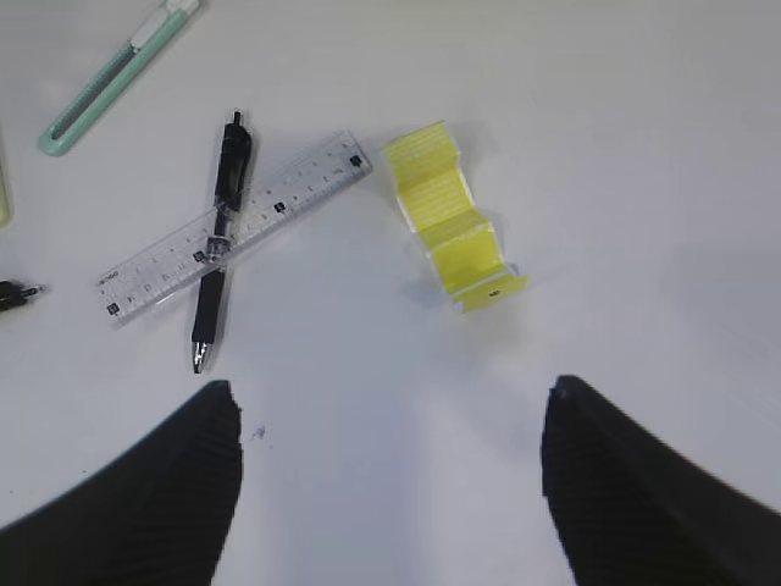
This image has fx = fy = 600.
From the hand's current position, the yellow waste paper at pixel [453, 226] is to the right.
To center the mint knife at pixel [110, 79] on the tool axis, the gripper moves 6.3 inches to the left and 1.1 inches up.
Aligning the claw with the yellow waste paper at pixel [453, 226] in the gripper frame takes 1.5 inches to the right and 1.5 inches down.
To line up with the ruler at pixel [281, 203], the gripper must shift left.
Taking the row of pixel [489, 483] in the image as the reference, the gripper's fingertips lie above it.
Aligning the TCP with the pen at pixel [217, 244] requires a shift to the left.
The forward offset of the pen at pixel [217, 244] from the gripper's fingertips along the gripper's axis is 8.0 inches.
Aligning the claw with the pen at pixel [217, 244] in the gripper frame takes 3.5 inches to the left and 1.9 inches down.
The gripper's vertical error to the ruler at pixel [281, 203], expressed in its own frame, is 1.2 inches down.
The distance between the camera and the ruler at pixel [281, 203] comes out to 13.0 inches.
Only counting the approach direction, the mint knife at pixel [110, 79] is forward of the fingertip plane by 10.9 inches.
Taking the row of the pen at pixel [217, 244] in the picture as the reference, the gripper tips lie below it.
